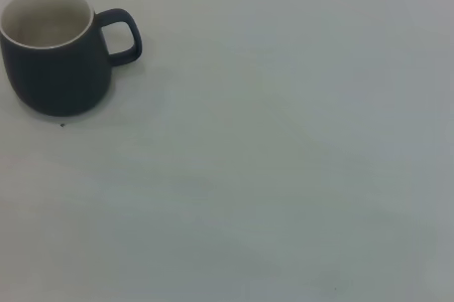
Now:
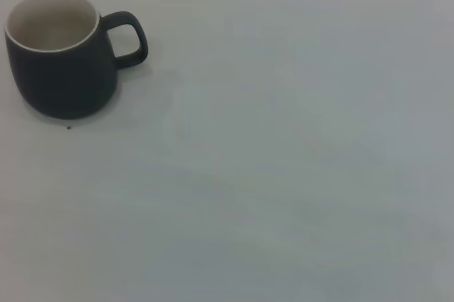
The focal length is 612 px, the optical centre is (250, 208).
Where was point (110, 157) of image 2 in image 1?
[104, 155]
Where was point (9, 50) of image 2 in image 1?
[2, 47]
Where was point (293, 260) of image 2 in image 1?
[286, 258]
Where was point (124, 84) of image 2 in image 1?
[118, 81]
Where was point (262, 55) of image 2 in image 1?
[257, 53]
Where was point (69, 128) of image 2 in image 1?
[62, 125]
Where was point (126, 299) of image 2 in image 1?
[119, 297]
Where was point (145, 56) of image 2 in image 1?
[139, 54]
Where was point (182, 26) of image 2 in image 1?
[176, 24]
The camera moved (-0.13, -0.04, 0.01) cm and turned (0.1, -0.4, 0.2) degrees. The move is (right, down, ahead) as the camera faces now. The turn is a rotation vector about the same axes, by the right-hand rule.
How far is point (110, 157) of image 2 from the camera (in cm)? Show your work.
Match in image 1: (104, 155)
Lens distortion: small
Without the rotation = (104, 155) rotated by (-0.1, 0.4, -0.2) degrees = (108, 157)
Disparity in x = 108 - 110 = -2 px, too small to triangulate
Estimated depth ≈ 57.0 cm
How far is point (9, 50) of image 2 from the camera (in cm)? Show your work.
Match in image 1: (2, 47)
Lens distortion: small
Without the rotation = (2, 47) rotated by (-0.1, 0.4, -0.2) degrees = (7, 49)
Disparity in x = 7 - 9 = -2 px, too small to triangulate
Estimated depth ≈ 53.9 cm
